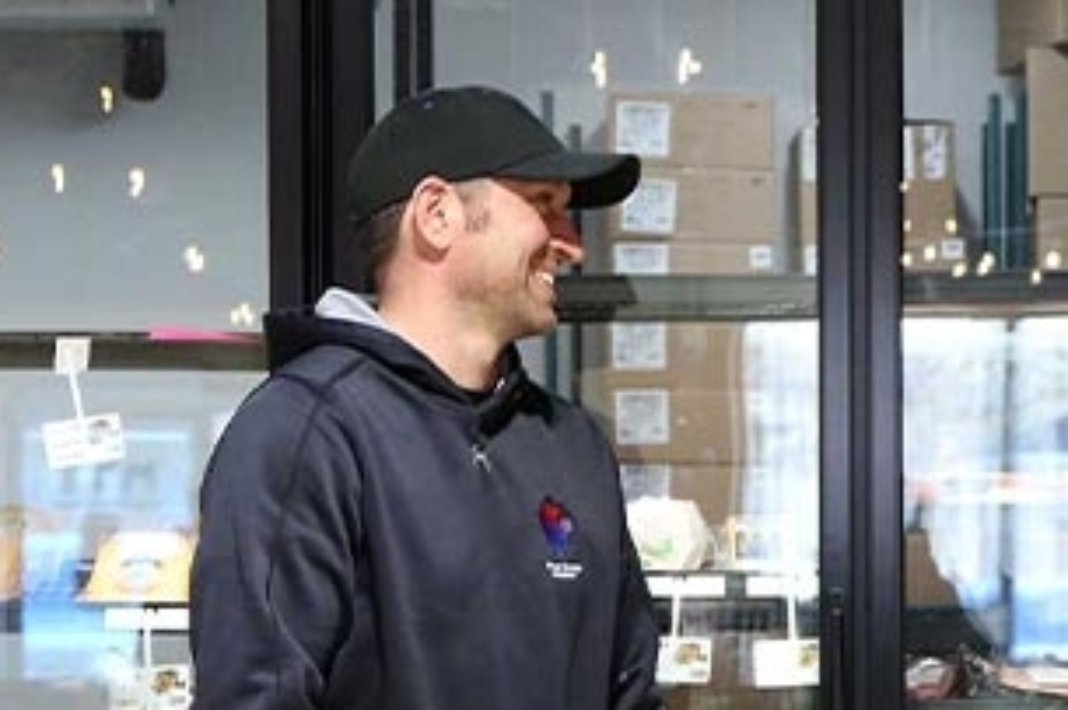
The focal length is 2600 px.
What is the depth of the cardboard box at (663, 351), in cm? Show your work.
Edge pixels: (586, 355), (741, 354)
Actual size ≈ 24.4 cm
Size in pixels = √((741 - 586)² + (355 - 354)²) = 155 px
Depth = focal length · actual size / size in pixels = 2600 · 24.4 / 155 = 409.3 cm
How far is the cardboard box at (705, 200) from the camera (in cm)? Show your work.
Edge pixels: (606, 220), (784, 225)
Actual size ≈ 27.3 cm
Size in pixels = √((784 - 606)² + (225 - 220)²) = 178 px
Depth = focal length · actual size / size in pixels = 2600 · 27.3 / 178 = 398.8 cm
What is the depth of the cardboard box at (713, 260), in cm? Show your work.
Edge pixels: (608, 257), (791, 260)
Actual size ≈ 28.0 cm
Size in pixels = √((791 - 608)² + (260 - 257)²) = 183 px
Depth = focal length · actual size / size in pixels = 2600 · 28.0 / 183 = 397.8 cm
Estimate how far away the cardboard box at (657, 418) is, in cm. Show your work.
Edge pixels: (591, 407), (745, 421)
Actual size ≈ 24.3 cm
Size in pixels = √((745 - 591)² + (421 - 407)²) = 155 px
Depth = focal length · actual size / size in pixels = 2600 · 24.3 / 155 = 407.6 cm
